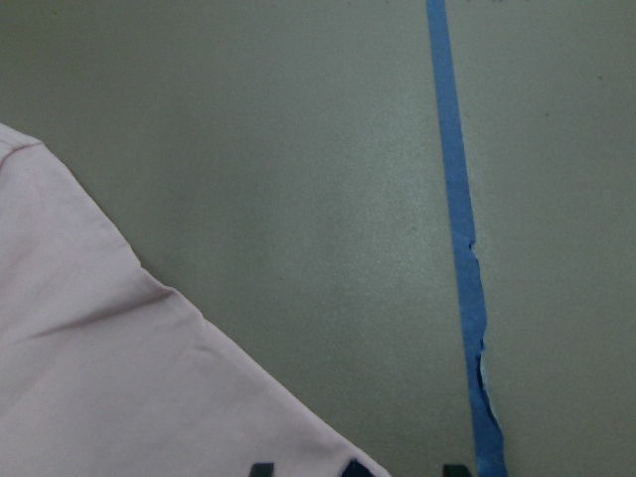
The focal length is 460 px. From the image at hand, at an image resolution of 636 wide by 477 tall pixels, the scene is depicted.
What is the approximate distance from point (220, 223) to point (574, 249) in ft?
0.486

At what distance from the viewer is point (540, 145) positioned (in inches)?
8.26

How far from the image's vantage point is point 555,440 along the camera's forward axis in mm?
158

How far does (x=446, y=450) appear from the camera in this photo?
158mm

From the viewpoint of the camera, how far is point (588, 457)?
6.10 inches

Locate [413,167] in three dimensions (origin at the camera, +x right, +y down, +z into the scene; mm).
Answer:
(43, -31, 207)

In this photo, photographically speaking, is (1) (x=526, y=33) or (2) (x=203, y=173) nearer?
(2) (x=203, y=173)

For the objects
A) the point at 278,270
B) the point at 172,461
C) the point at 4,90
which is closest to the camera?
the point at 172,461

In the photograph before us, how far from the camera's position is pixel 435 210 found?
0.649 ft

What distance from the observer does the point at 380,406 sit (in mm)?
165

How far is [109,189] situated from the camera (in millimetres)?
209

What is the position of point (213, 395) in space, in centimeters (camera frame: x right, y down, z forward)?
(-3.9, 5.8, 16.8)

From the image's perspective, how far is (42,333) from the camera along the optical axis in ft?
0.594

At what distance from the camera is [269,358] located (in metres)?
0.173

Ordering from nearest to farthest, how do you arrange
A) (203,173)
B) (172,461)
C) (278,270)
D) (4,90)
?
(172,461)
(278,270)
(203,173)
(4,90)

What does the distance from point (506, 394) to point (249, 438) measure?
0.093 m

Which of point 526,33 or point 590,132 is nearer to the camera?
point 590,132

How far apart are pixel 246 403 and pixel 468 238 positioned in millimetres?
109

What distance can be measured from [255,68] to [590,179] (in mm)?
168

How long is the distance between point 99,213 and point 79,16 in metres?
0.133

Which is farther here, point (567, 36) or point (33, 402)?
point (567, 36)

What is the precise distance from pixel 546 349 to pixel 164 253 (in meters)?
0.155

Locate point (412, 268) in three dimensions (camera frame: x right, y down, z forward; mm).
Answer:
(38, 13, 187)
